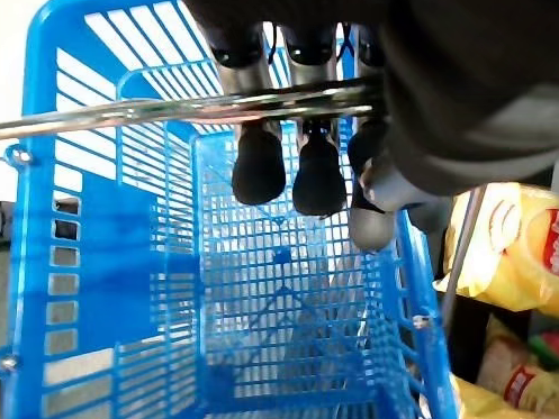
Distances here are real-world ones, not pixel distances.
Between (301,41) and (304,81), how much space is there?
0.015 meters

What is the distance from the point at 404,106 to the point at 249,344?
433mm

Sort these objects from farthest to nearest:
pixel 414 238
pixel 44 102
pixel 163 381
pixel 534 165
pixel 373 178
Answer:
pixel 163 381 → pixel 44 102 → pixel 414 238 → pixel 373 178 → pixel 534 165

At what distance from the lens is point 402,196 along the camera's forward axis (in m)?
0.104

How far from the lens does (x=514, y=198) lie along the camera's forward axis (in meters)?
0.492

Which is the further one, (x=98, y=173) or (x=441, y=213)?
(x=98, y=173)

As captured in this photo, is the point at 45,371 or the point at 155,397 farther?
the point at 155,397

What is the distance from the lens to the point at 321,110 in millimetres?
129

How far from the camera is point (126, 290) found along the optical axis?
1.147 ft

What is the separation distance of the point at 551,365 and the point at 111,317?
22.68 inches

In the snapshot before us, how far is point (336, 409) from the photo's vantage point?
0.402 metres

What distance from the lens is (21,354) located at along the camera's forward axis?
0.831ft

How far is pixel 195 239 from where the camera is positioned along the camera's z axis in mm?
478

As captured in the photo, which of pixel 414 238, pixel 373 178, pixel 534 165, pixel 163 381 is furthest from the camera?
pixel 163 381

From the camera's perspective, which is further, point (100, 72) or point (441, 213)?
point (100, 72)

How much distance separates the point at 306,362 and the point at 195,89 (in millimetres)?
345

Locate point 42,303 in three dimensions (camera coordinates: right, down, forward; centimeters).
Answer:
(-16.6, 6.7, 26.8)

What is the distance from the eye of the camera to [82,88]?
34.3cm

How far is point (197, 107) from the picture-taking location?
13.8cm

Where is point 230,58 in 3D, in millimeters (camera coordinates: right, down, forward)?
(-15, -48, 117)

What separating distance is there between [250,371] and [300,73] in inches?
15.97

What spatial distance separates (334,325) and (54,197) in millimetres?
321

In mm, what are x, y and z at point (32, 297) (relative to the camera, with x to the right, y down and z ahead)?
(-169, 61, 263)
